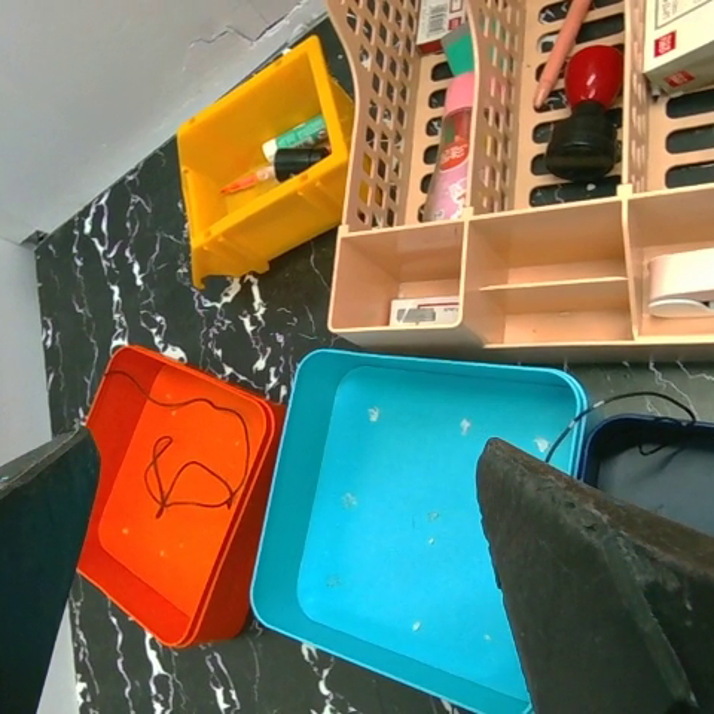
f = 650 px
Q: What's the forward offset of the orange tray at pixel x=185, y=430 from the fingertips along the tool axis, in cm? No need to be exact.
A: 23 cm
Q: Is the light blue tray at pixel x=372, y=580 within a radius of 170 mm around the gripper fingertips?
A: Nope
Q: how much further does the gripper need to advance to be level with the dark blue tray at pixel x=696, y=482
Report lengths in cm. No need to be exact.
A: 9 cm
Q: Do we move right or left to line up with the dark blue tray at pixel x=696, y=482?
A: Right
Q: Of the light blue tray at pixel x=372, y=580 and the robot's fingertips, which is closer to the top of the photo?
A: The robot's fingertips
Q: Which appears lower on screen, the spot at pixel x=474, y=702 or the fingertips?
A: The spot at pixel x=474, y=702
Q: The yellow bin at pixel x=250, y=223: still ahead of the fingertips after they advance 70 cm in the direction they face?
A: Nope
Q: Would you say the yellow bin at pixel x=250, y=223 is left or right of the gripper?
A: Left
